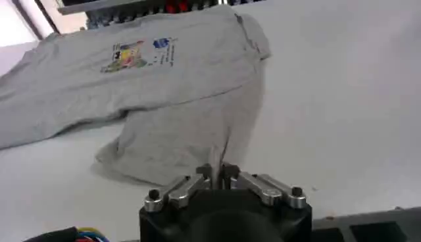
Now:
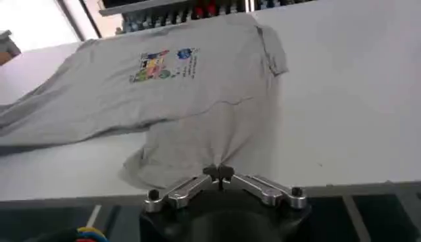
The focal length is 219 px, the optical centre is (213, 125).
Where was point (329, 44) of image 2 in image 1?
[312, 28]
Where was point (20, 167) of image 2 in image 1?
out of view
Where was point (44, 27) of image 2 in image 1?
out of view
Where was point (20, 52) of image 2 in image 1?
out of view
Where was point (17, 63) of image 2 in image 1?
out of view
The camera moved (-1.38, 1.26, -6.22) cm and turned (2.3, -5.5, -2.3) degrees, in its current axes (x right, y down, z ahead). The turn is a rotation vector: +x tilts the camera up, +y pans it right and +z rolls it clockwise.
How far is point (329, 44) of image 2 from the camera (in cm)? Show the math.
In image 1: (312, 28)
Lens distortion: small
With the camera's turn undone = (312, 28) rotated by (-2.3, 5.5, 2.3) degrees = (340, 38)
Disparity in x = 340 - 329 = 11 px
Pixels from centre = 340 - 213 = 127 px
Depth = (focal length · move right - pixels from centre · move ahead) / disparity = (219 · (-1.38) - 127 · (-6.22)) / 11 = (-302.22 - (-789.94)) / 11 = 487.72 / 11 = 44.3 cm
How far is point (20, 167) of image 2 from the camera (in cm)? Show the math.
In image 1: out of view, so can't triangulate
Depth ≈ 35.0 cm
